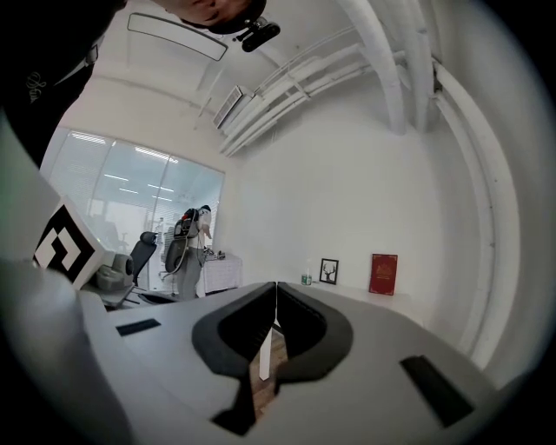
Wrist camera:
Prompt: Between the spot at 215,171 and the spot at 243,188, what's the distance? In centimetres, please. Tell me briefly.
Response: The Euclidean distance from the spot at 215,171 to the spot at 243,188 measures 75 cm.

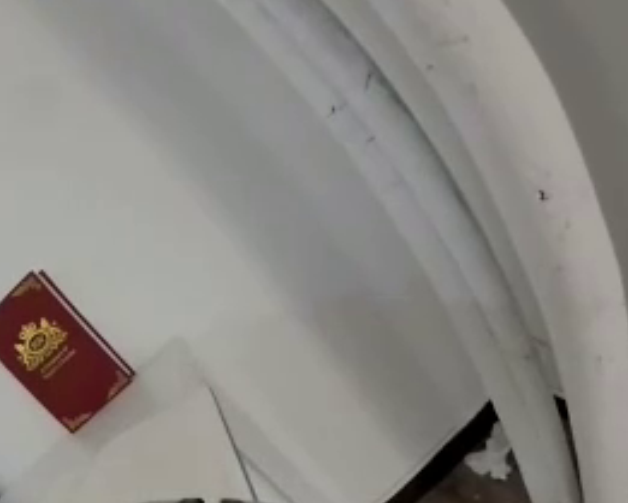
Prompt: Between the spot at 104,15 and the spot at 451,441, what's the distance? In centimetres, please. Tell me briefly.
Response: The Euclidean distance from the spot at 104,15 to the spot at 451,441 measures 123 cm.

